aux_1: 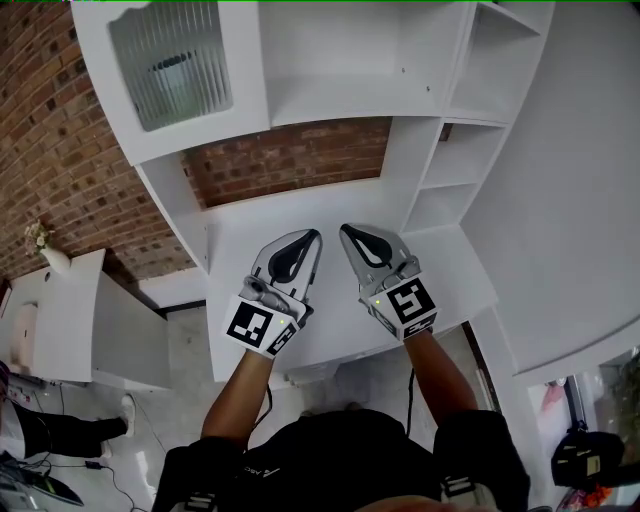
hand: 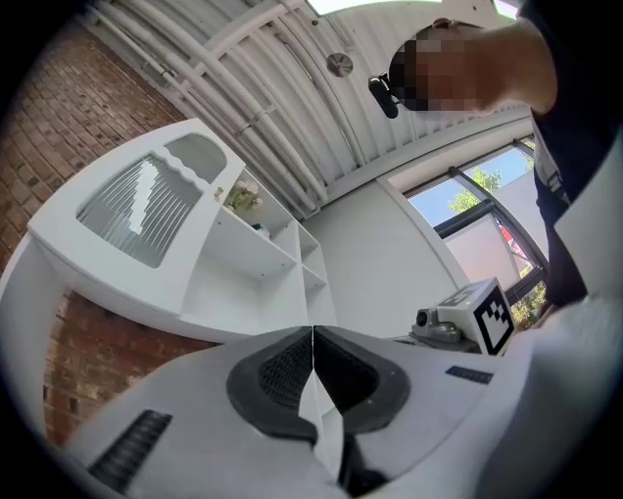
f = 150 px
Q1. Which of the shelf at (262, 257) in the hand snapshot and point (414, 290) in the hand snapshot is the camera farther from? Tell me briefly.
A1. Probably point (414, 290) in the hand snapshot.

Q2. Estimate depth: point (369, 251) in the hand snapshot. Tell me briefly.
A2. Roughly 118.4 cm from the viewpoint.

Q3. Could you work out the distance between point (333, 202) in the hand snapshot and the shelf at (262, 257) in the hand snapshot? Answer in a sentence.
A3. It comes to 139.0 cm.

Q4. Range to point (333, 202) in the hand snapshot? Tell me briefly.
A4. Around 175.1 cm.

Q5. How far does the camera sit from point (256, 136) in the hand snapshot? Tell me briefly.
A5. Looks like 96.0 cm.

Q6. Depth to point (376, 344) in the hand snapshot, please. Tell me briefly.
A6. Around 7.1 cm.

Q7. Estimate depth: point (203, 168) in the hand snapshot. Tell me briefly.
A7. Roughly 36.3 cm.

